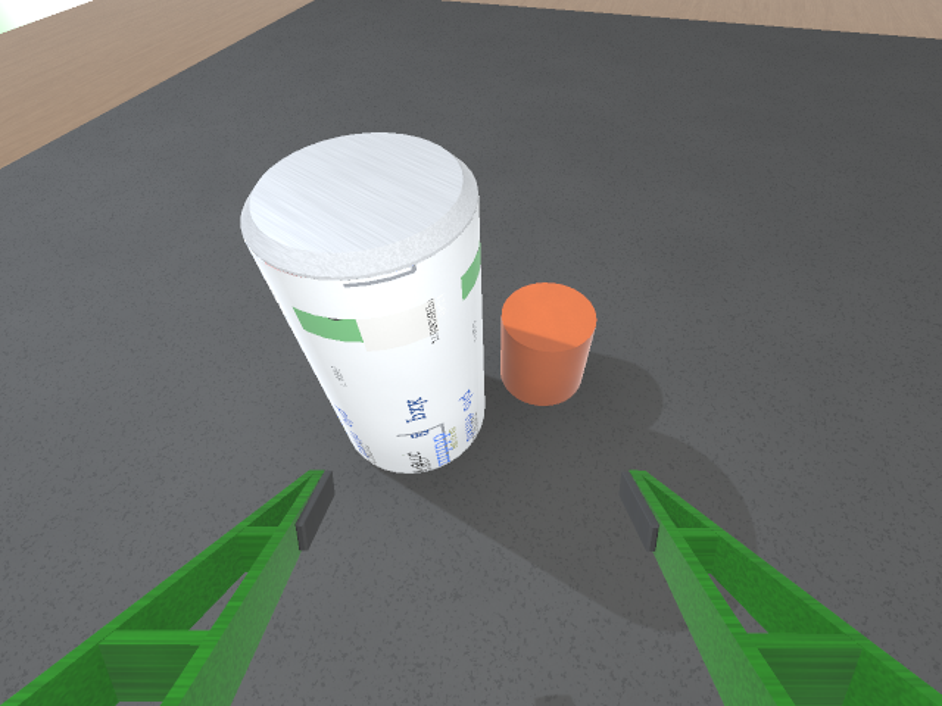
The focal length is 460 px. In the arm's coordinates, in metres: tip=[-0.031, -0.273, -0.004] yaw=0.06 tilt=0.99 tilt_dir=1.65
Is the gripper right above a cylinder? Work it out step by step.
Cylinder: pixel (545, 341)
Where the gripper would land if lowered vertically: (482, 561)
Offset right in the picture ≈ 0.028 m
Offset up in the picture ≈ 0.076 m
Picture right, in the arm's axes = (cos(yaw), sin(yaw)) = (cos(0.06), sin(0.06)) = (0.998, 0.060)
Picture up, in the arm's axes = (-sin(yaw), cos(yaw)) = (-0.060, 0.998)
Move = offset right * picture right + offset up * picture up = 0.028 * (0.998, 0.060) + 0.076 * (-0.060, 0.998) = (0.023, 0.078) m
Goal = tip + move = (-0.031, -0.273) + (0.023, 0.078) = (-0.008, -0.195) m
Distance to move = sqrt(0.023^2 + 0.078^2) = 0.081 m
Lined up (within 0.02 m)? 0.081 >= 0.02, so no
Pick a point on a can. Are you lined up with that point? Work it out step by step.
Can: pixel (380, 289)
Where the gripper would land if lowered vertically: (482, 561)
Offset right in the picture ≈ -0.023 m
Offset up in the picture ≈ 0.036 m
Picture right, in the arm's axes = (cos(yaw), sin(yaw)) = (cos(0.06), sin(0.06)) = (0.998, 0.060)
Picture up, in the arm's axes = (-sin(yaw), cos(yaw)) = (-0.060, 0.998)
Move = offset right * picture right + offset up * picture up = -0.023 * (0.998, 0.060) + 0.036 * (-0.060, 0.998) = (-0.025, 0.035) m
Goal = tip + move = (-0.031, -0.273) + (-0.025, 0.035) = (-0.056, -0.238) m
Distance to move = sqrt((-0.025)^2 + 0.035^2) = 0.043 m
Lined up (within 0.02 m)? 0.043 >= 0.02, so no
